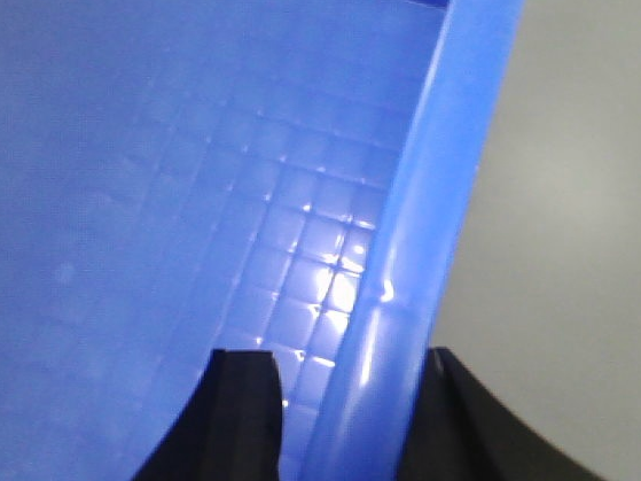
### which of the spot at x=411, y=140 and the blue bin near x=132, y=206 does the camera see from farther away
blue bin near x=132, y=206

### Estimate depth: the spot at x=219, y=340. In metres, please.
0.253

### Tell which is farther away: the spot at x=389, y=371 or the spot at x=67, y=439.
spot at x=67, y=439

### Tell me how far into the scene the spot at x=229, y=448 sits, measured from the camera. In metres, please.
0.083

